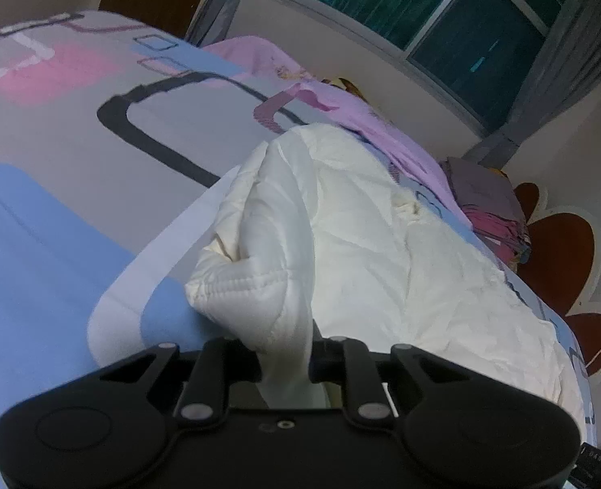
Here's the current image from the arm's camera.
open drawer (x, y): Not in frame.
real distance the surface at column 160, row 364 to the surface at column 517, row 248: 163.9cm.
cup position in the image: No cup visible.
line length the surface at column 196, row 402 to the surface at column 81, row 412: 2.9cm.
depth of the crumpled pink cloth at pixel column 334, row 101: 63.0cm.
